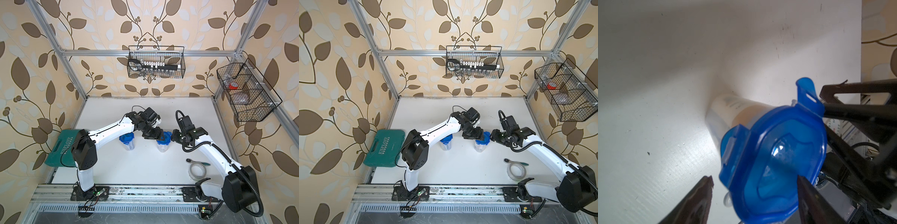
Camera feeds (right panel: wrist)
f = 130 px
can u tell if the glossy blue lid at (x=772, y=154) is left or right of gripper The answer is right.
